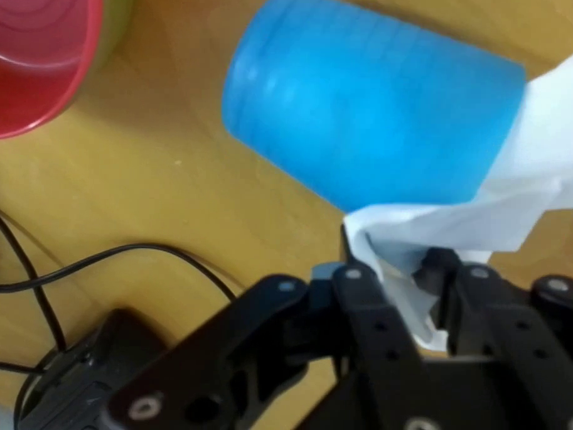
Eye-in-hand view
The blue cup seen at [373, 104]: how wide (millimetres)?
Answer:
88
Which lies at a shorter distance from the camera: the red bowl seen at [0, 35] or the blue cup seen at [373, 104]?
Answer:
blue cup
